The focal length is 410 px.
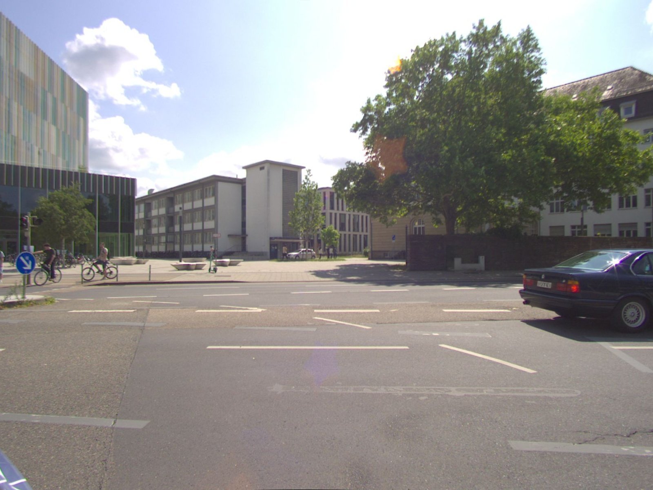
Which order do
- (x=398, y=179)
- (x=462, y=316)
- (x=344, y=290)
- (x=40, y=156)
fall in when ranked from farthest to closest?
(x=40, y=156)
(x=398, y=179)
(x=344, y=290)
(x=462, y=316)

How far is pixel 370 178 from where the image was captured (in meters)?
28.9

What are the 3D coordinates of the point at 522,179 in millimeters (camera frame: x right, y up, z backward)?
(10463, 3386, -22329)

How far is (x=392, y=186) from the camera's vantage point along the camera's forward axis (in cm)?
2736

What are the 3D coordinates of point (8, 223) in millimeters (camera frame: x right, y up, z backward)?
(-33484, 2217, -41370)

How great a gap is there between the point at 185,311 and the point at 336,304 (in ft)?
12.1

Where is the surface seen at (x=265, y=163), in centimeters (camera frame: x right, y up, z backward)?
(-807, 1053, -5357)

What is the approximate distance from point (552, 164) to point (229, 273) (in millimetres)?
19351

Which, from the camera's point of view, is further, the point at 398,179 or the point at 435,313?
the point at 398,179

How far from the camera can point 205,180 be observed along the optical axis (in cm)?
5688

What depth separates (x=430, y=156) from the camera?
24.3 meters

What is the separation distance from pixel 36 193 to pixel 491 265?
46.0 m

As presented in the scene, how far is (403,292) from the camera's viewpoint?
14.1 metres

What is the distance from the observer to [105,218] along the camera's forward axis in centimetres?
4788

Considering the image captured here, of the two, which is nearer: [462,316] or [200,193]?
[462,316]

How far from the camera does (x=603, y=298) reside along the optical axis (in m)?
6.95

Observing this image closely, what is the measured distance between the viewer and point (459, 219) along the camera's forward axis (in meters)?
35.0

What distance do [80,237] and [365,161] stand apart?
71.6 ft

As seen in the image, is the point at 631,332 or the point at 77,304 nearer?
the point at 631,332

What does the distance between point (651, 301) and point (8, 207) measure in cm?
5205

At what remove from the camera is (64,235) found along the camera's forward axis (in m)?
27.6

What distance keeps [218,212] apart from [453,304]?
4991 centimetres

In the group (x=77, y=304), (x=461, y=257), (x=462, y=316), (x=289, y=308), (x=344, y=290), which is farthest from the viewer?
(x=461, y=257)
